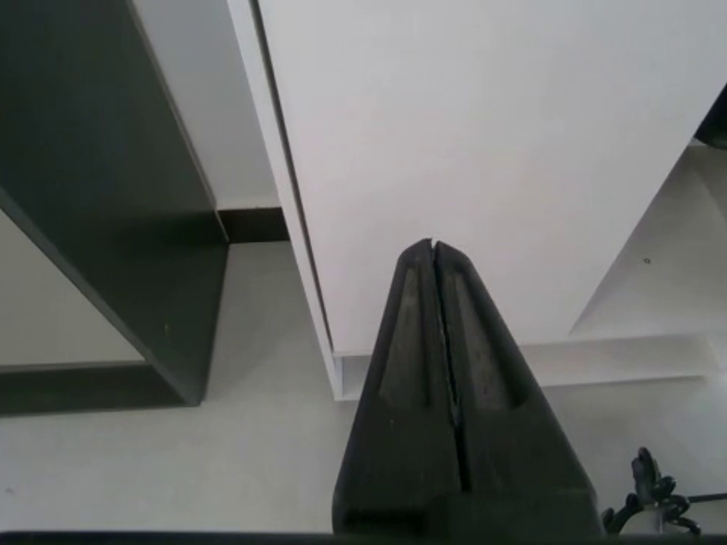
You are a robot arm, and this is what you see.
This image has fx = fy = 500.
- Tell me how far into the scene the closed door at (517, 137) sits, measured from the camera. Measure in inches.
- The depth is 11.4 in.
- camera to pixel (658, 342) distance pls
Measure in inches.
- About 24.1 in from the camera.
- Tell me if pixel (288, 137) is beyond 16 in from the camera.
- no
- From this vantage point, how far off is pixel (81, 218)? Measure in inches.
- 15.4 in.
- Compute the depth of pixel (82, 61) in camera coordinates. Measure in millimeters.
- Close to 406 mm.
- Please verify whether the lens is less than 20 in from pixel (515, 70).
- yes
